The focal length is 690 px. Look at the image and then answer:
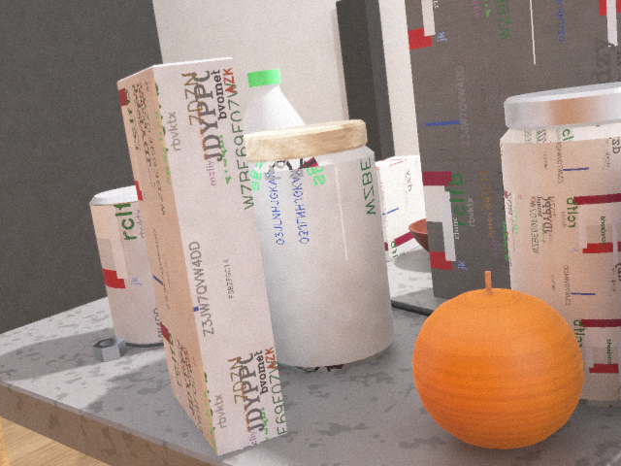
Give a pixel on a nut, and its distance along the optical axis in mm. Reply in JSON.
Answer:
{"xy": [110, 349], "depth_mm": 474}

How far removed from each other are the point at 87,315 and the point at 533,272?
405 mm

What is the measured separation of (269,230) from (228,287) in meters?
0.084

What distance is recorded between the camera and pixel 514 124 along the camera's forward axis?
12.85 inches

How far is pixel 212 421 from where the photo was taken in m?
0.322

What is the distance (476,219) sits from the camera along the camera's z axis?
48.0 centimetres

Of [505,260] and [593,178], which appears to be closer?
[593,178]

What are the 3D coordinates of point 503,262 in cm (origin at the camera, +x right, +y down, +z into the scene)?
(13.0, 2.0, 47.2)

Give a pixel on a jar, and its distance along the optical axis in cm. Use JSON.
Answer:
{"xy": [584, 215], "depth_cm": 30.6}

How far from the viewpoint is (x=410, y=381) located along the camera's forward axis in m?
0.382

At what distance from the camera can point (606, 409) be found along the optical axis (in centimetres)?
32.5

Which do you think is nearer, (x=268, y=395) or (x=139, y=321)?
(x=268, y=395)

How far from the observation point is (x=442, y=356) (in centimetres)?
28.5

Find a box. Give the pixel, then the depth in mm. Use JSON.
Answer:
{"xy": [204, 249], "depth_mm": 310}

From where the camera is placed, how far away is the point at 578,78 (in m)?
0.406

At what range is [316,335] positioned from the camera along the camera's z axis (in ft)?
1.309

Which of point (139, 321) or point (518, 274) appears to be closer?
point (518, 274)

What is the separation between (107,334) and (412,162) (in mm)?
328

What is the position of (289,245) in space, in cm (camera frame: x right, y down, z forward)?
(-1.2, 0.7, 39.1)
